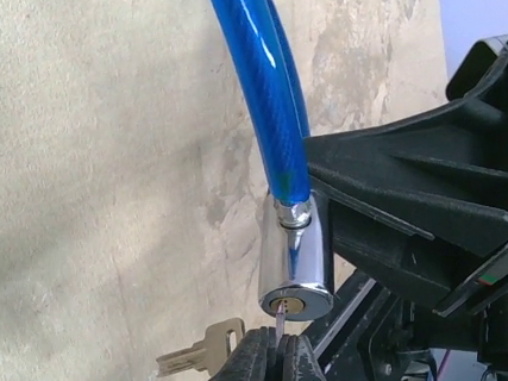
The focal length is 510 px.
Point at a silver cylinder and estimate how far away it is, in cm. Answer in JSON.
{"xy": [296, 256], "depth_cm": 15.9}
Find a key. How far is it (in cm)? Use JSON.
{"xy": [174, 360], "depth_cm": 22.4}
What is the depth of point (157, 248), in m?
0.230
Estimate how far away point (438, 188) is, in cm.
18.7
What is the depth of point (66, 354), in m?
0.192
